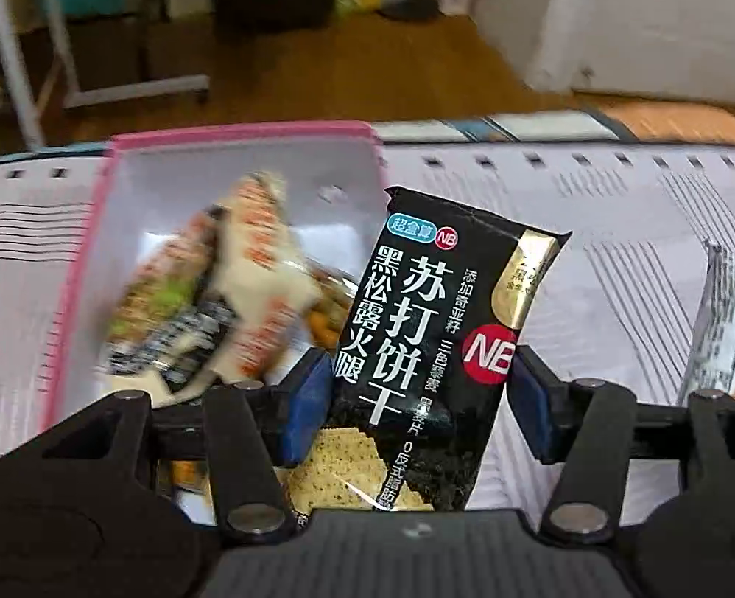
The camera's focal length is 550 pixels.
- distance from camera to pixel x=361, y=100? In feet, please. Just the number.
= 4.4
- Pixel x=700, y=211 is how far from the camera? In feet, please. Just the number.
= 1.7
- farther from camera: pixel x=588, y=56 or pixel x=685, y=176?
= pixel x=588, y=56
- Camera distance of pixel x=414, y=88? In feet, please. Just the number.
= 4.5
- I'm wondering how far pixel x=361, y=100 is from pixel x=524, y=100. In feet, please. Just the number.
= 1.5
